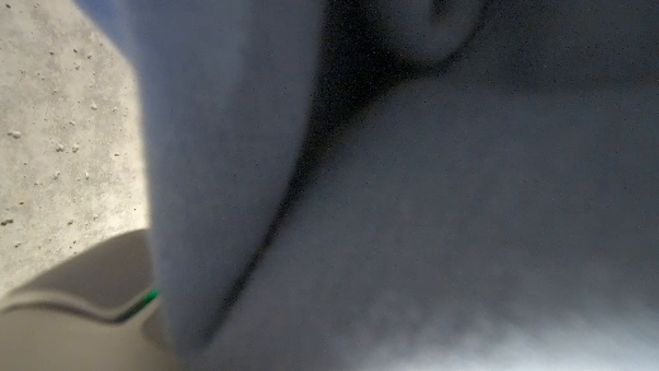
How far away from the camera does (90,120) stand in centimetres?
34.6

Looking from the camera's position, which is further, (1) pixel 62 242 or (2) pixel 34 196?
(1) pixel 62 242

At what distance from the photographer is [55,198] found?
0.334 metres

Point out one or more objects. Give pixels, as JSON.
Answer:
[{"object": "blue fleece", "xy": [464, 199]}]

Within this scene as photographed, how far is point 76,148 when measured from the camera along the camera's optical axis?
34.0 centimetres

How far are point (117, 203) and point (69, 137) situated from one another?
0.110 m

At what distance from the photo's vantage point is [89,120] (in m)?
0.345

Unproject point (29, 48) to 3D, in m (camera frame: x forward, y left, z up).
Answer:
(0.279, 0.286, 0.120)

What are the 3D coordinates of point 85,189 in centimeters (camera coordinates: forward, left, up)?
(36.4, 31.4, -0.6)

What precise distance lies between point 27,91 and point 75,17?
85mm

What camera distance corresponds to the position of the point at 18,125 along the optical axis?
11.30 inches

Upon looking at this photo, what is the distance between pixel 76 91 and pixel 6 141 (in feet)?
0.257

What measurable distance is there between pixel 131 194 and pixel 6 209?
13.6 centimetres

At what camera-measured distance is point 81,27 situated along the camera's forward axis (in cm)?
31.2

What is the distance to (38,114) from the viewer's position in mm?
299

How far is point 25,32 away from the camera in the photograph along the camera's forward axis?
0.274 meters

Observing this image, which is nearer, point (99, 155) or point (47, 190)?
point (47, 190)
